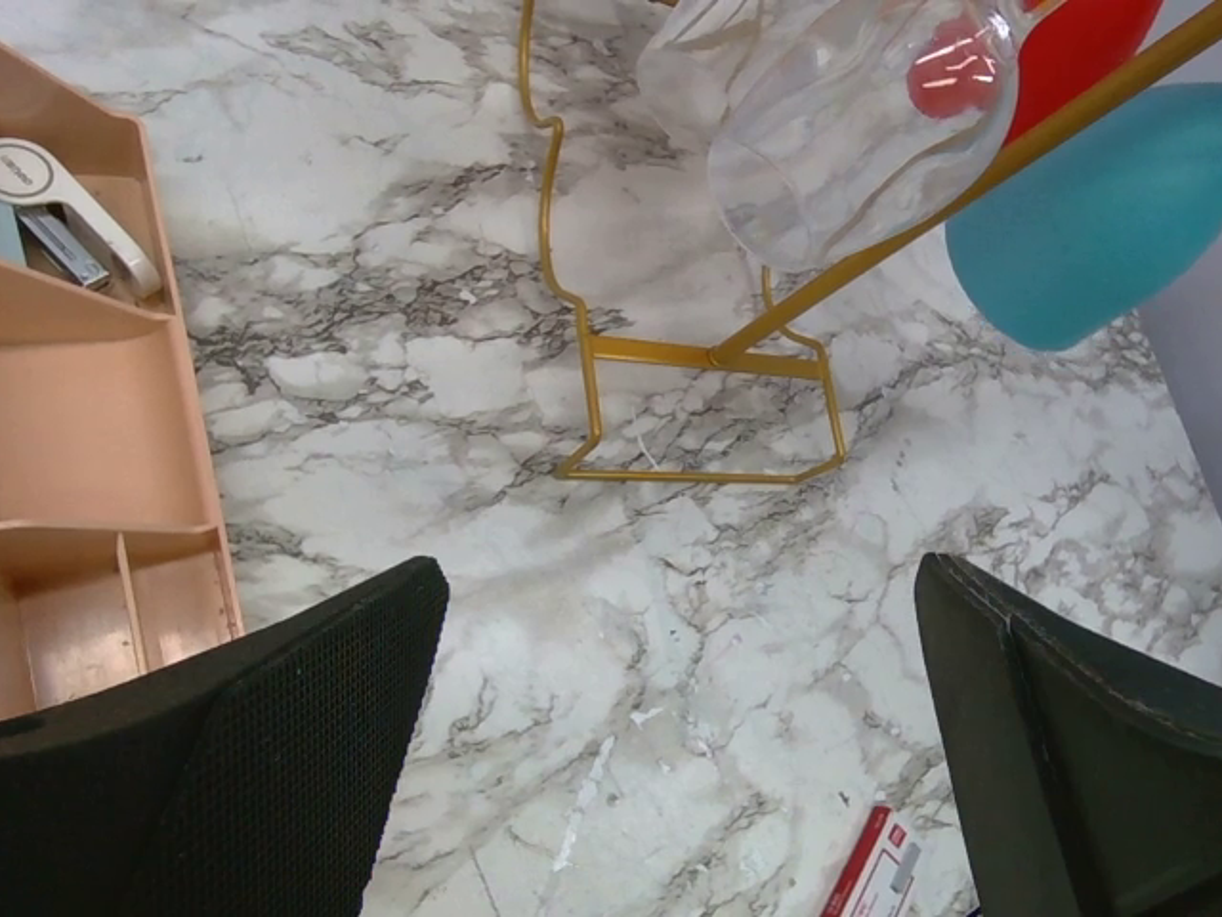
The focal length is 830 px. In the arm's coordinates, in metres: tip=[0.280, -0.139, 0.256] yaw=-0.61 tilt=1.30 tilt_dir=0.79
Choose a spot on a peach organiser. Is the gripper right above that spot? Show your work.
Peach organiser: at (71, 572)
Where the gripper would land: (385, 702)
Error right in the image ≈ -0.113 m
Error up in the image ≈ 0.034 m
Image right, in the arm's axes = (cos(yaw), sin(yaw)) = (cos(-0.61), sin(-0.61)) = (0.820, -0.573)
Image up, in the arm's axes = (-sin(yaw), cos(yaw)) = (0.573, 0.820)
Move = error right · image right + error up · image up = -0.113 · (0.820, -0.573) + 0.034 · (0.573, 0.820) = (-0.073, 0.093) m
Target = tip + move = (0.280, -0.139) + (-0.073, 0.093) = (0.207, -0.046) m
Length of the move = √((-0.073)² + 0.093²) = 0.118 m
Lined up (within 0.02 m)? 0.118 ≥ 0.02, so no
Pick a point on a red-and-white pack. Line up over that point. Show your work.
Red-and-white pack: at (875, 879)
Where the gripper would land: (385, 702)
Error right in the image ≈ 0.251 m
Error up in the image ≈ -0.077 m
Image right, in the arm's axes = (cos(yaw), sin(yaw)) = (cos(-0.61), sin(-0.61)) = (0.820, -0.573)
Image up, in the arm's axes = (-sin(yaw), cos(yaw)) = (0.573, 0.820)
Move = error right · image right + error up · image up = 0.251 · (0.820, -0.573) + (-0.077) · (0.573, 0.820) = (0.162, -0.207) m
Target = tip + move = (0.280, -0.139) + (0.162, -0.207) = (0.442, -0.346) m
Length of the move = √(0.162² + (-0.207)²) = 0.263 m
Lined up to begin with (within 0.02 m)? 0.263 ≥ 0.02, so no
